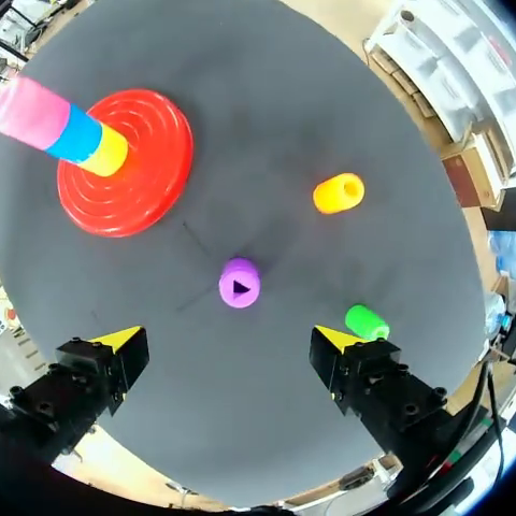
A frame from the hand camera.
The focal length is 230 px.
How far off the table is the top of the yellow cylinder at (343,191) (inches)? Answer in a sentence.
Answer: Measured up from the table, the highest point of the yellow cylinder at (343,191) is at 2.0 in.
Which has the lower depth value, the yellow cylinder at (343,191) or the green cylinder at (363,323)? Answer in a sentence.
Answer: Measured from the camera, the closer of the yellow cylinder at (343,191) and the green cylinder at (363,323) is the yellow cylinder.
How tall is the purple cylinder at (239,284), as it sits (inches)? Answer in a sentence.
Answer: As it sits, the purple cylinder at (239,284) is 2.1 in tall.
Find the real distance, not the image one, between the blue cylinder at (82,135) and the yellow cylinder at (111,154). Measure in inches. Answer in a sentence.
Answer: The distance separating the blue cylinder at (82,135) and the yellow cylinder at (111,154) is roughly 1.8 in.
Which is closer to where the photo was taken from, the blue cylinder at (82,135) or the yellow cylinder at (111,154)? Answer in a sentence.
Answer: The blue cylinder at (82,135) and the yellow cylinder at (111,154) differ in depth, and the closer of them is the blue cylinder.
